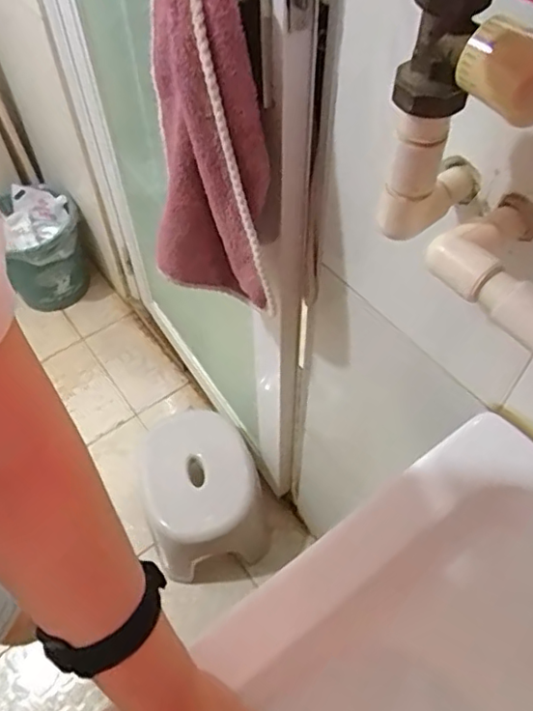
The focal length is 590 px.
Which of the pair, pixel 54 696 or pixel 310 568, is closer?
pixel 310 568

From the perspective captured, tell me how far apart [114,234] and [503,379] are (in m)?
1.120

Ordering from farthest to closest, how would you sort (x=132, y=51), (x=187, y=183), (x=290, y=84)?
(x=132, y=51), (x=187, y=183), (x=290, y=84)

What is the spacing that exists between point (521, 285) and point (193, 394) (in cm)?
117.2

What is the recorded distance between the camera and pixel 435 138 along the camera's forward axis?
35.0cm

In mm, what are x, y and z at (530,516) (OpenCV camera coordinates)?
(214, 130, 487)

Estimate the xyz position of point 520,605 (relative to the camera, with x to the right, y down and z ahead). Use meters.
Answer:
(0.198, 0.194, 0.473)

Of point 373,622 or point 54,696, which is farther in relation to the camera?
point 54,696

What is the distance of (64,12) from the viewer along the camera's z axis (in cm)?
96.3

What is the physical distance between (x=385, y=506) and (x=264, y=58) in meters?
0.395

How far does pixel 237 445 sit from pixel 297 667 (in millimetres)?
693

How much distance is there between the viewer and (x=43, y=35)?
105.4cm

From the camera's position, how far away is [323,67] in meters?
0.508

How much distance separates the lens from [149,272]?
1379 mm

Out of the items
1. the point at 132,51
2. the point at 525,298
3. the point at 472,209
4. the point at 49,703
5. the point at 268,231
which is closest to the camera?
the point at 525,298

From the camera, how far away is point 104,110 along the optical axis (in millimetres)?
1058

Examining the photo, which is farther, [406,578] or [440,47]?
[406,578]

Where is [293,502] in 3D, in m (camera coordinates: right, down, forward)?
(0.057, 0.317, 1.290)

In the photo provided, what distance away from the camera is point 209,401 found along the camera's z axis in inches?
56.84

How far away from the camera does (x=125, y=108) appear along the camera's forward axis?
97.3cm

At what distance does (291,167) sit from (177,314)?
812 mm

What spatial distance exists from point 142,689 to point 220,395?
99.1cm

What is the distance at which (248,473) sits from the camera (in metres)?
1.140
